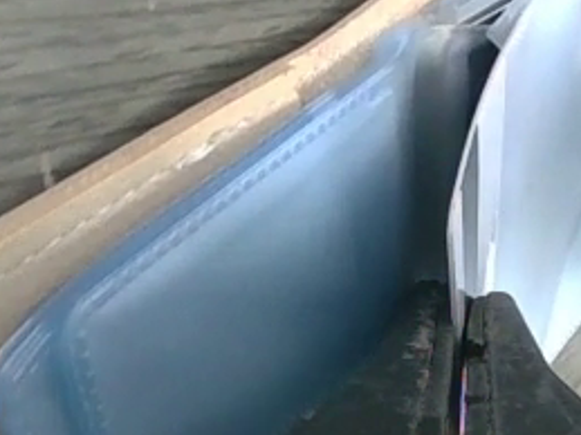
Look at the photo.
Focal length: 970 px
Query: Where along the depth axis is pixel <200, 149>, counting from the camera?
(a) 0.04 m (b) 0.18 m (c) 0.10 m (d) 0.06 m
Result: (c) 0.10 m
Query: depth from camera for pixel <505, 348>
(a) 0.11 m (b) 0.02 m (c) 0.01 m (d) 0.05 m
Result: (a) 0.11 m
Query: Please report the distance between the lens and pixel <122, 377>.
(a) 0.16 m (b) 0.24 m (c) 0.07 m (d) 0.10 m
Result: (d) 0.10 m
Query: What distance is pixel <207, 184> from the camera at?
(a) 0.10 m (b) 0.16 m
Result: (a) 0.10 m
